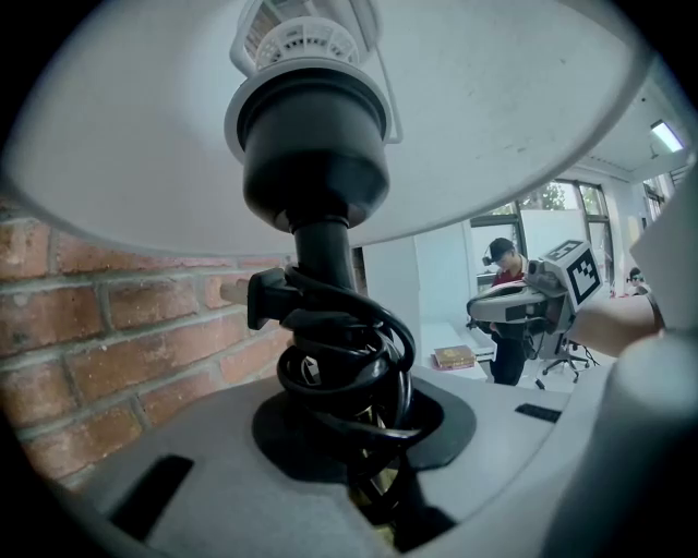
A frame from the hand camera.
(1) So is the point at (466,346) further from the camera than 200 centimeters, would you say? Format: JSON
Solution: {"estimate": false}
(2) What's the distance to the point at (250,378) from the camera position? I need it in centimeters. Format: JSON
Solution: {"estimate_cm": 22.5}
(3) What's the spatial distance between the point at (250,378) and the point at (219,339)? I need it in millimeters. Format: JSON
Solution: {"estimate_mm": 89}
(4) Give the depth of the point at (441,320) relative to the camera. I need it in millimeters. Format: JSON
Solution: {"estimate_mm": 1842}
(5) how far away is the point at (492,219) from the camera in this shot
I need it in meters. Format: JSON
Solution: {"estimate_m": 1.865}
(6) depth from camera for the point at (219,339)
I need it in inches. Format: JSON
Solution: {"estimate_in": 7.5}
